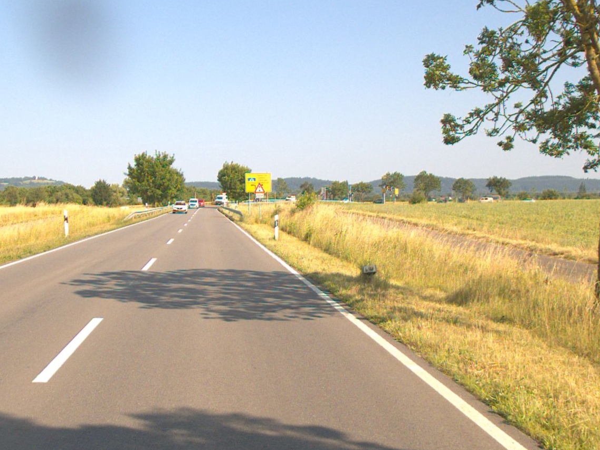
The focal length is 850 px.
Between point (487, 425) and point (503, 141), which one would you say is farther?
point (503, 141)

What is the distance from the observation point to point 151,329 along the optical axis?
33.6 feet

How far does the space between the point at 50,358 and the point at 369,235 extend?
19372 mm

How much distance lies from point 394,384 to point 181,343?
2.76m

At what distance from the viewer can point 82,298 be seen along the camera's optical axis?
44.1ft

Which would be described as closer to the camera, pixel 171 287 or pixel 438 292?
pixel 171 287

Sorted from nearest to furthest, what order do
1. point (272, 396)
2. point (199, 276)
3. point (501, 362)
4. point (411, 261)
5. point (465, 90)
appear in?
point (272, 396)
point (501, 362)
point (465, 90)
point (199, 276)
point (411, 261)

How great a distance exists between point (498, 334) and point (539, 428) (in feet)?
15.3

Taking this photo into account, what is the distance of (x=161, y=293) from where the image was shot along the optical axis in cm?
1425

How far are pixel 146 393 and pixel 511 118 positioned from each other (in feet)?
27.7

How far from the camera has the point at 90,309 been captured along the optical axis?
12.1m

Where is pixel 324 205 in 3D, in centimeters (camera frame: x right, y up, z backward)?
(131, 102, -4696)

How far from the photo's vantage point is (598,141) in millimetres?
13494

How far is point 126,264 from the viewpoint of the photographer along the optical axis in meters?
20.8

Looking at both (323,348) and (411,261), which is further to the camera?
(411,261)

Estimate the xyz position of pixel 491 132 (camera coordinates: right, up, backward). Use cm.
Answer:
(301, 141, -1375)

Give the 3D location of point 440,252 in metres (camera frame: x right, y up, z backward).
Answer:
(3.41, -0.65, -21.26)

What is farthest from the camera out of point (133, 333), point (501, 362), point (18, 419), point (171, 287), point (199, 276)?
point (199, 276)

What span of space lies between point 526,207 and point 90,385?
4481cm

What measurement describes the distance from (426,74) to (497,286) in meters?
5.49

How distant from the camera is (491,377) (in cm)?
770

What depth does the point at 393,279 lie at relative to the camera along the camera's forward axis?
18.8 m

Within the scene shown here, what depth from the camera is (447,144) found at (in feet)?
43.2
